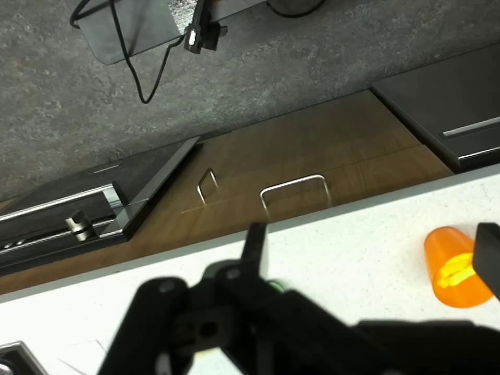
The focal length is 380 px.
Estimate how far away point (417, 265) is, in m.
0.51
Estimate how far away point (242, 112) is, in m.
1.34
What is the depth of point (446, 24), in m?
1.19
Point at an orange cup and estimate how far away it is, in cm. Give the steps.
Location: (462, 292)
Opposite edges: (439, 227), (468, 307)
Apparent size = √((468 - 439)² + (307 - 227)²) = 85 px
Physical size ≈ 9.7 cm
Depth = focal length × physical size / apparent size = 380 × 9.7 / 85 = 43.4 cm
